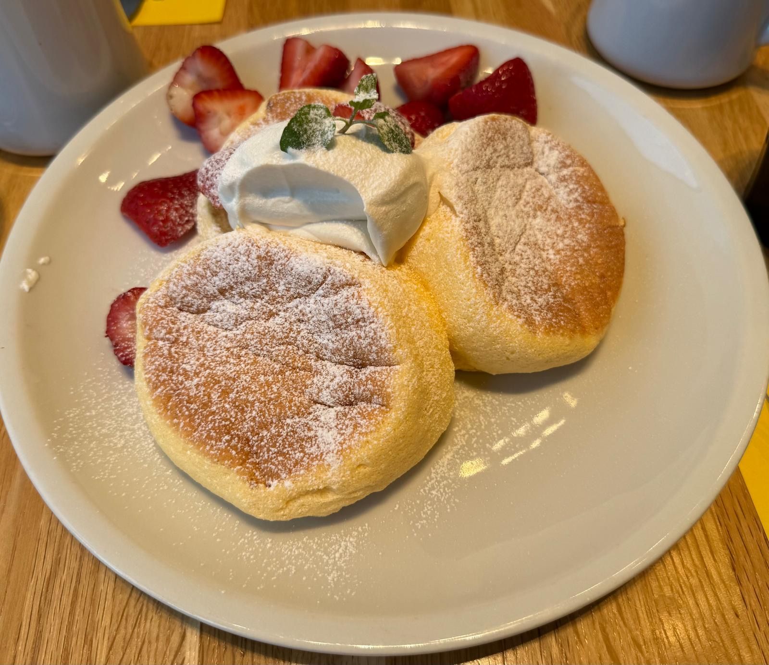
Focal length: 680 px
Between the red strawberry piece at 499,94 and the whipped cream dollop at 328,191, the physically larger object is the whipped cream dollop.
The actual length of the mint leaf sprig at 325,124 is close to 39 millimetres.
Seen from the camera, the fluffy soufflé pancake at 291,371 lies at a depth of 239 millimetres.
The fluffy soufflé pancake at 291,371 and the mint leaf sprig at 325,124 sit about 88 millimetres from each other.
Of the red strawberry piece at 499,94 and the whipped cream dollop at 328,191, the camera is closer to the whipped cream dollop.
